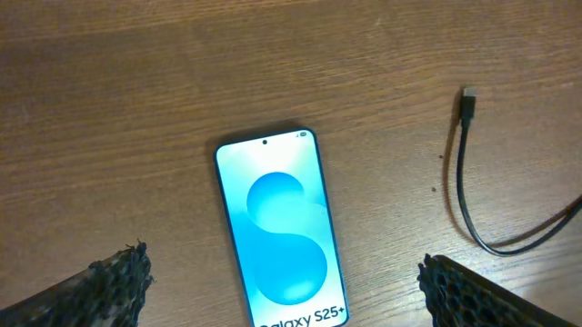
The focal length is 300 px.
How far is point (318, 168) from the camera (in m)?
0.224
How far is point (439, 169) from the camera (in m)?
0.247
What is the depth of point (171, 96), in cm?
21.3
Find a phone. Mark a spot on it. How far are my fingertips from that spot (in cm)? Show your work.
Where the fingertips would meet: at (288, 268), depth ≈ 9.5 cm
Phone: at (269, 172), depth ≈ 21.9 cm
Forward = object depth - fingertip depth = 21.9 - 9.5 = 12.4 cm
Right of the fingertips ≈ -1.5 cm
Down from the fingertips ≈ -2.8 cm
Straight-line distance = √(forward² + right² + down²) = √(12.4² + (-1.5)² + (-2.8)²) = 12.8 cm
